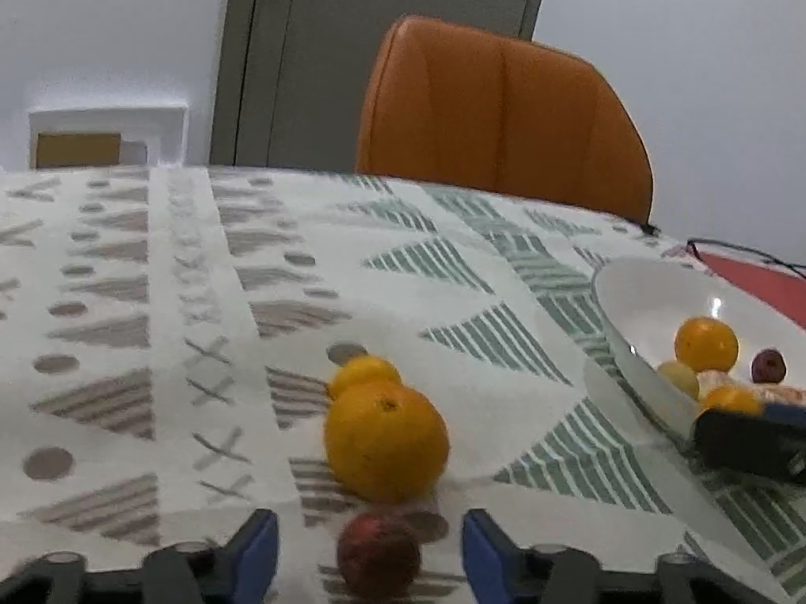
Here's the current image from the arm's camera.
In a per-half count of items, which half's total, left or right, does the small orange fruit at (x=705, y=344) add to?
A. right
B. left
-> A.
If the aim is to nudge the small dark red fruit at (x=380, y=559) so it ends up further from the small orange fruit at (x=705, y=344), should the gripper contact the small dark red fruit at (x=380, y=559) on its right or left side from the camera's perspective?
A. right
B. left
-> A.
Treating the picture as a map oriented with south at the top, which is further south: the large orange at (x=385, y=434) or the small dark red fruit at (x=380, y=559)?
A. the small dark red fruit
B. the large orange
-> B.
Would a student be correct in claiming the camera is closer to the small orange fruit at (x=705, y=344) than to the large orange at (x=385, y=434)?
A. no
B. yes
-> A.
